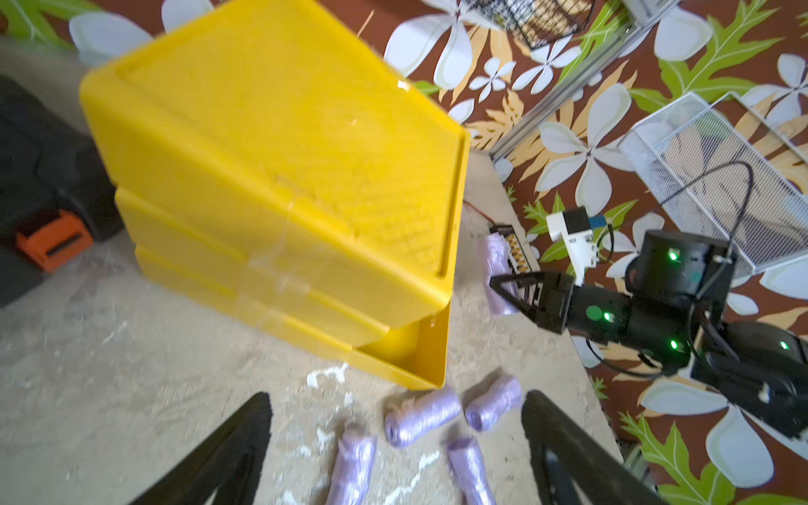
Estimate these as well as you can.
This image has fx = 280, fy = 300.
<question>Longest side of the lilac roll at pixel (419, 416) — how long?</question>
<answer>10.4 centimetres.</answer>
